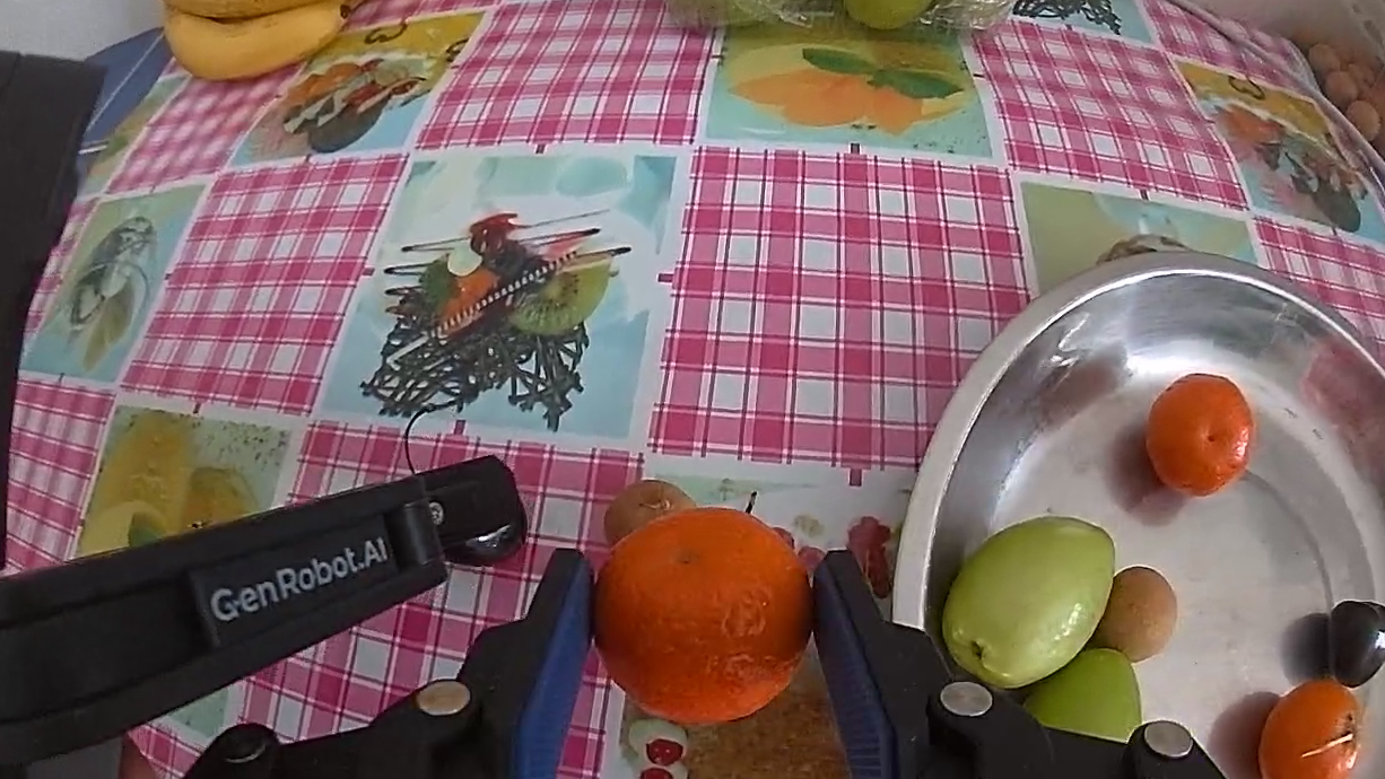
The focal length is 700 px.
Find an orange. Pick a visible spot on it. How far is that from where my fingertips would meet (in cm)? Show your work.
Where the fingertips would meet: at (700, 576), depth: about 12.9 cm
Orange: at (702, 612), depth: about 11.0 cm
Ahead = object depth - fingertip depth = 11.0 - 12.9 = -1.9 cm
Right of the fingertips: about 0.0 cm
Down from the fingertips: about 0.1 cm
Distance = sqrt(ahead^2 + right^2 + down^2) = sqrt((-1.9)^2 + 0.0^2 + 0.1^2) = 1.9 cm
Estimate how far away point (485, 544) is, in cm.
17.8
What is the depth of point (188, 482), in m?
0.213
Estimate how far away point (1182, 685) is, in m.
0.156
